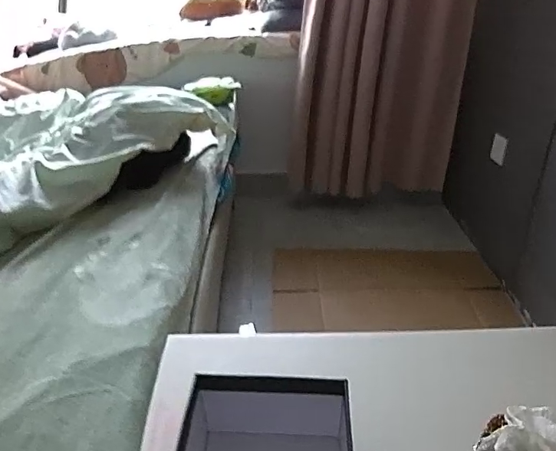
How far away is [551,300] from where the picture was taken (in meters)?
1.007

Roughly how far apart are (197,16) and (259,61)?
70.7 centimetres

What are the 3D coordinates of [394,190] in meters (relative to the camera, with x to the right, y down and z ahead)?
(0.477, -0.154, 1.943)

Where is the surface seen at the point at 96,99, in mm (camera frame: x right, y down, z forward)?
(-444, -320, 1054)

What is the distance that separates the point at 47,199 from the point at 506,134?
4.021 feet

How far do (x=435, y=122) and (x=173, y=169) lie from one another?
113.1 centimetres

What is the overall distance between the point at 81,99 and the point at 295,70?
809mm

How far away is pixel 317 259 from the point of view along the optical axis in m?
1.440

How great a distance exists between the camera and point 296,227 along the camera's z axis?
163.2 cm

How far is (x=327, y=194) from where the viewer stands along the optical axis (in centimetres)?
185.8

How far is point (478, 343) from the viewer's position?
15.79 inches

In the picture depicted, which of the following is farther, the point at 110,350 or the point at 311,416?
the point at 110,350

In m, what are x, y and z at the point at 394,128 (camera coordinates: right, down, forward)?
(0.399, -0.363, 1.664)

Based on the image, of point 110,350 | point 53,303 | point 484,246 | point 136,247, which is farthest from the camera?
point 484,246

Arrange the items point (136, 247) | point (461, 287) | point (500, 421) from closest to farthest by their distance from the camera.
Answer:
point (500, 421)
point (136, 247)
point (461, 287)

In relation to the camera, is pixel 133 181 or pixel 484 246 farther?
pixel 484 246

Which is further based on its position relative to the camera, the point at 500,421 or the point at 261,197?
the point at 261,197

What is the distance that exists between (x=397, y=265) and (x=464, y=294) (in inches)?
9.09

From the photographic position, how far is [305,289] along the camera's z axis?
4.232 feet

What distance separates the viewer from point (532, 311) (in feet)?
3.608

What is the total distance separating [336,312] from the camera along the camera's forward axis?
118.8 centimetres

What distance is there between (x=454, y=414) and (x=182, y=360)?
0.234 meters

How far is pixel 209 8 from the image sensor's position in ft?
6.973
